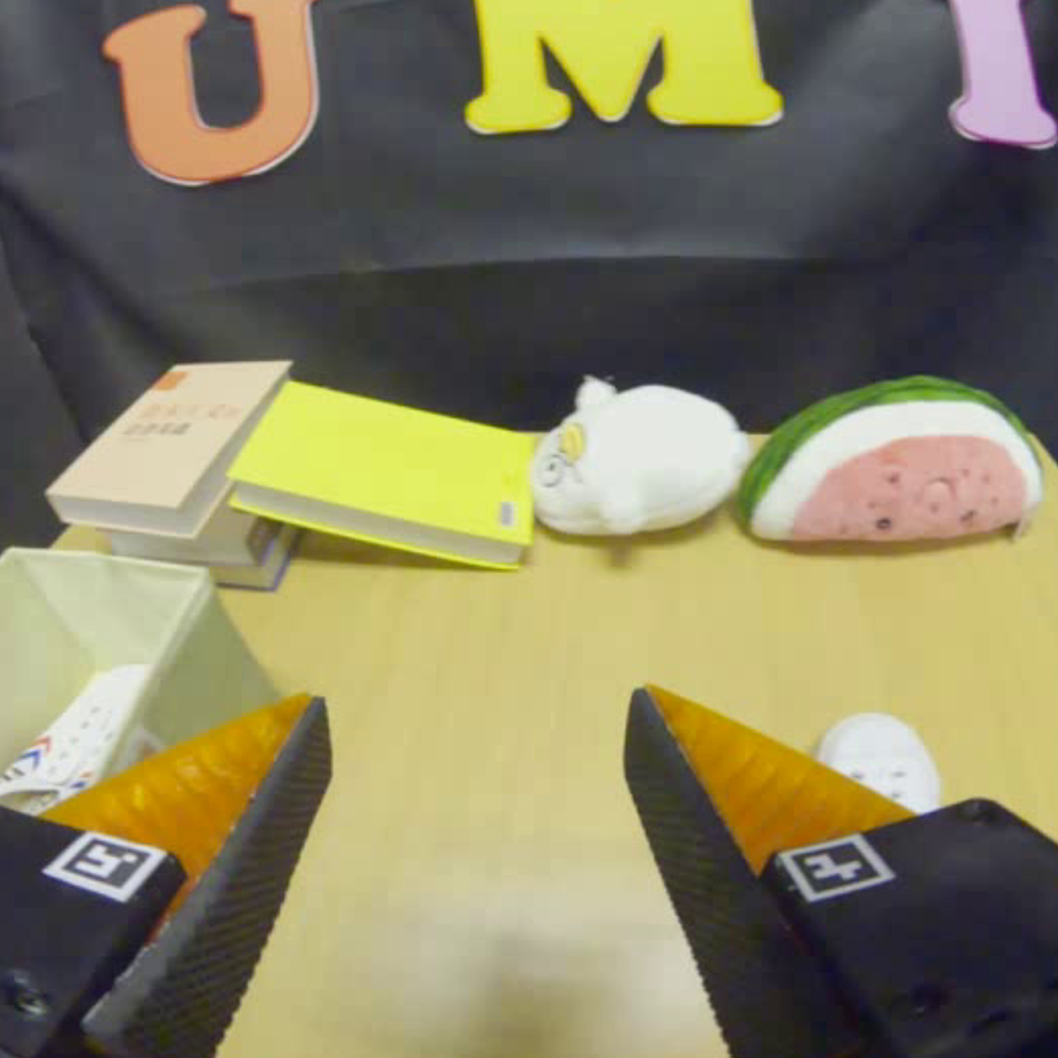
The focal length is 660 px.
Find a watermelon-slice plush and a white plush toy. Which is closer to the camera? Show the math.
Watermelon-slice plush: pixel (896, 461), depth ≈ 44.2 cm
White plush toy: pixel (644, 457), depth ≈ 51.7 cm
Comparison: 44.2 < 51.7
Closer: watermelon-slice plush
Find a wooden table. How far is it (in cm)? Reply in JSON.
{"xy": [470, 644], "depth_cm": 47.8}
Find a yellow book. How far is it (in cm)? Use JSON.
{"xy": [388, 472], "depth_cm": 55.4}
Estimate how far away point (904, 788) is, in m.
0.251
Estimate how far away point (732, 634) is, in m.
0.443
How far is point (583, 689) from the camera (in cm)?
42.3
